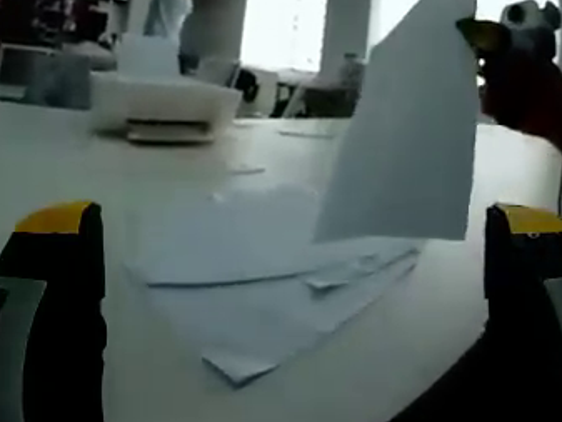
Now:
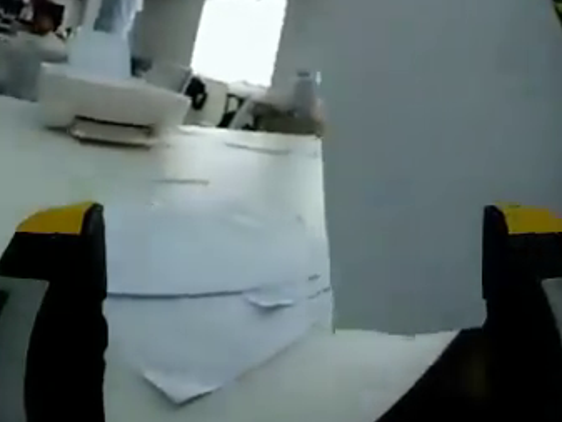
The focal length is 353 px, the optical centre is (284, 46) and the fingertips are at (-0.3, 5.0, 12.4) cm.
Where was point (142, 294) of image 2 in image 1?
[199, 282]
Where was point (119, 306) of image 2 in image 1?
[176, 295]
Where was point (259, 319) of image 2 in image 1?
[315, 300]
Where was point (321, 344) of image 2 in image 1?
[377, 320]
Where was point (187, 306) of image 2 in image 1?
[243, 291]
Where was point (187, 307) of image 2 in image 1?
[243, 292]
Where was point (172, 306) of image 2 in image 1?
[228, 291]
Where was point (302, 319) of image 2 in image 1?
[359, 298]
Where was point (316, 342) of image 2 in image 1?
[372, 319]
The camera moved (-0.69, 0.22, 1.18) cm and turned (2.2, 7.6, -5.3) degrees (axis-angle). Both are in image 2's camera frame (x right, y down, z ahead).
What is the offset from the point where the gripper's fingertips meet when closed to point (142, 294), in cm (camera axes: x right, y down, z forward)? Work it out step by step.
Same point in image 1: (199, 282)
Lens distortion: too large to triangulate
Depth by eye ≈ 25.6 cm
Right of the camera ≈ -13.7 cm
Down from the camera ≈ 23.9 cm
Offset = (right, down, depth) - fingertips = (-13.7, 23.9, 25.6) - (-0.3, 5.0, 12.4) = (-13.4, 18.9, 13.2) cm
Between the fingers? no
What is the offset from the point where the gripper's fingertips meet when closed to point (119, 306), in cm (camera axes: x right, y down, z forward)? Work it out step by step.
Same point in image 1: (176, 295)
Lens distortion: too large to triangulate
Depth by eye ≈ 22.6 cm
Right of the camera ≈ -15.0 cm
Down from the camera ≈ 23.4 cm
Offset = (right, down, depth) - fingertips = (-15.0, 23.4, 22.6) - (-0.3, 5.0, 12.4) = (-14.7, 18.4, 10.2) cm
Between the fingers? no
